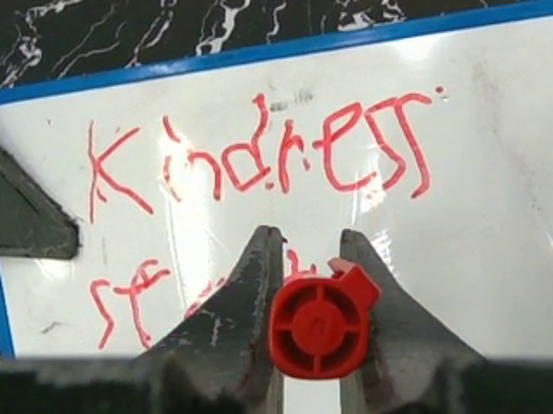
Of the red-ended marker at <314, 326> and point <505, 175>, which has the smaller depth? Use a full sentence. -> Between point <505, 175> and the red-ended marker at <314, 326>, the nearer to the camera turns out to be the red-ended marker at <314, 326>.
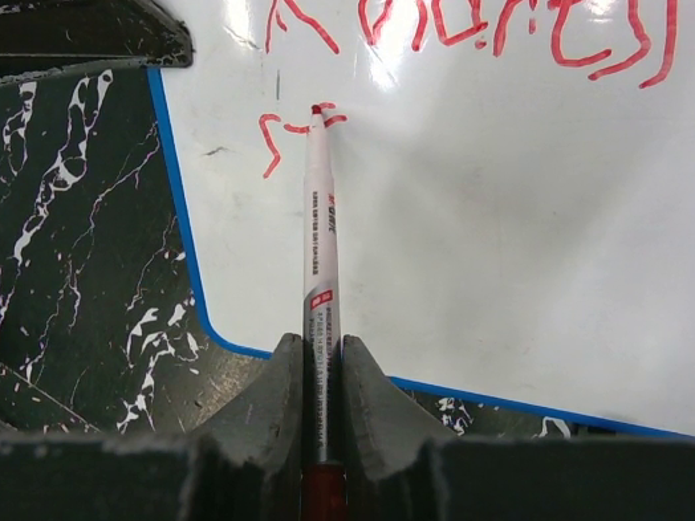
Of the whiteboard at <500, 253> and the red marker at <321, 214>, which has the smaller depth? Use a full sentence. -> Between the red marker at <321, 214> and the whiteboard at <500, 253>, the nearer to the camera turns out to be the red marker.
